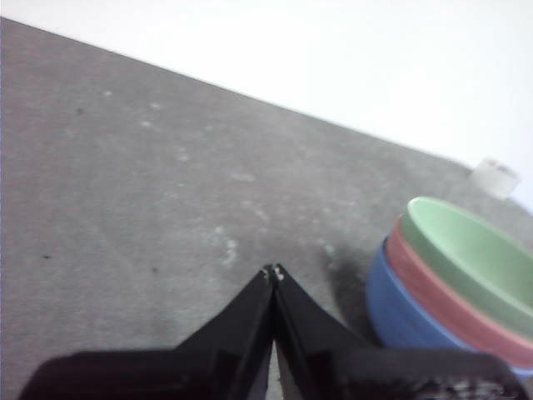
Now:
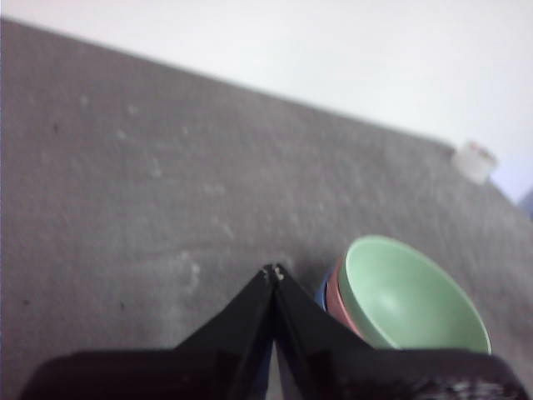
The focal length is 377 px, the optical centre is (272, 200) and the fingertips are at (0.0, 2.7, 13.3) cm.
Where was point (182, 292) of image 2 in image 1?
[220, 265]
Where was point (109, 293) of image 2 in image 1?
[141, 258]
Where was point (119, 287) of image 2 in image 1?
[151, 254]
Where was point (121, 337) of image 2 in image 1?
[156, 301]
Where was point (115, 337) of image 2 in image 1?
[149, 300]
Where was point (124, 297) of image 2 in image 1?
[157, 263]
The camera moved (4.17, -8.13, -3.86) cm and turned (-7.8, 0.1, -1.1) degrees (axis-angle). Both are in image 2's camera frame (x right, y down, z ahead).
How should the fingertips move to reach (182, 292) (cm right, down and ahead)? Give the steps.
In image 1: (220, 265)
Lens distortion: small
Without the rotation = (220, 265) rotated by (7.8, -0.1, 1.1) degrees = (219, 212)
Disparity in y = 212 - 292 = -80 px
Pixels from centre = 212 - 200 = 12 px
Depth = (focal length × move down - pixels from centre × move ahead) / disparity = (377 × (-8.13) - 12 × (-3.86)) / (-80) = (-3065.01 - (-46.32)) / (-80) = -3018.69 / (-80) = 37.7 cm
Right of the camera = (x - centre x) × depth / focal length = (182 - 272) × 37.7 / 377 = -9.0 cm
Down from the camera = (y - centre y) × depth / focal length = (292 - 200) × 37.7 / 377 = 9.2 cm
From the fingertips = (right, down, depth) - fingertips = (-9.0, 9.2, 37.7) - (0.0, 2.7, 13.3) = (-9.0, 6.5, 24.4) cm
Is that point where the fingertips would close? no
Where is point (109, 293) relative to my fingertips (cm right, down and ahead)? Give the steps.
In image 1: (141, 258)
Lens distortion: small
Without the rotation = (141, 258) rotated by (7.8, -0.1, 1.1) degrees = (141, 204)
Disparity in y = 204 - 293 = -89 px
Pixels from centre = 204 - 200 = 4 px
Depth = (focal length × move down - pixels from centre × move ahead) / disparity = (377 × (-8.13) - 4 × (-3.86)) / (-89) = (-3065.01 - (-15.44)) / (-89) = -3049.57 / (-89) = 34.3 cm
Right of the camera = (x - centre x) × depth / focal length = (109 - 272) × 34.3 / 377 = -14.8 cm
Down from the camera = (y - centre y) × depth / focal length = (293 - 200) × 34.3 / 377 = 8.5 cm
From the fingertips = (right, down, depth) - fingertips = (-14.8, 8.5, 34.3) - (0.0, 2.7, 13.3) = (-14.8, 5.8, 21.0) cm
Is that point where the fingertips would close? no
